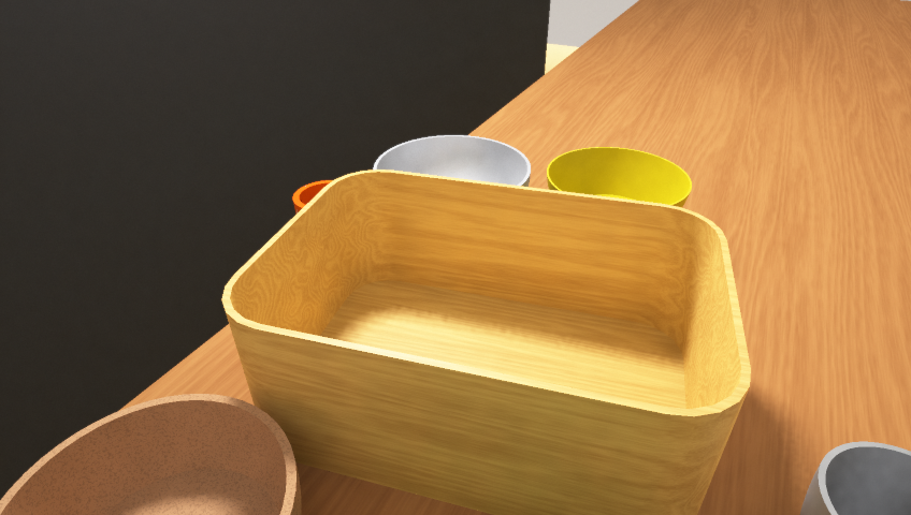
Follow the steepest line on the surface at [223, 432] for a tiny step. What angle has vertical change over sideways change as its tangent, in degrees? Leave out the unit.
79
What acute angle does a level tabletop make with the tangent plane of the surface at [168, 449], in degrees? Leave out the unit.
73
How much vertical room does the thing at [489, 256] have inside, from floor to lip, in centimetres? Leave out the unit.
9.5
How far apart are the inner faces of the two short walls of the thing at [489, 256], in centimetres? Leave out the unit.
24.3
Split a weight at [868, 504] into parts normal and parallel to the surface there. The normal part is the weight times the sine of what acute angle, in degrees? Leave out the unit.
10
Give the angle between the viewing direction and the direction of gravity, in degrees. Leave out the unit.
56
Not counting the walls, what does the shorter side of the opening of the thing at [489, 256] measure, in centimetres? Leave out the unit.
16.6
